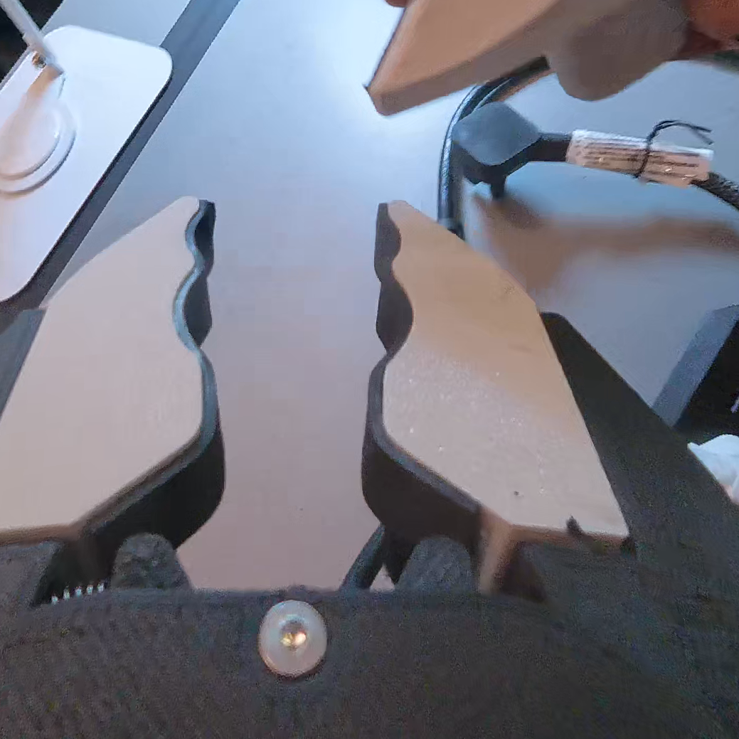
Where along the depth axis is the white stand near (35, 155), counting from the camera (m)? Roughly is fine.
about 0.38 meters

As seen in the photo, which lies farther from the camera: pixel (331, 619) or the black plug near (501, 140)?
the black plug near (501, 140)

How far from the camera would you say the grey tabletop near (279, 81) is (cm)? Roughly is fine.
about 35 centimeters

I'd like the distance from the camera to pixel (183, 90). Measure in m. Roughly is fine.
about 0.37 meters

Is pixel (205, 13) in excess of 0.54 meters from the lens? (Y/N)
N

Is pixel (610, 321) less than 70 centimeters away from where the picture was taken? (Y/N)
Y

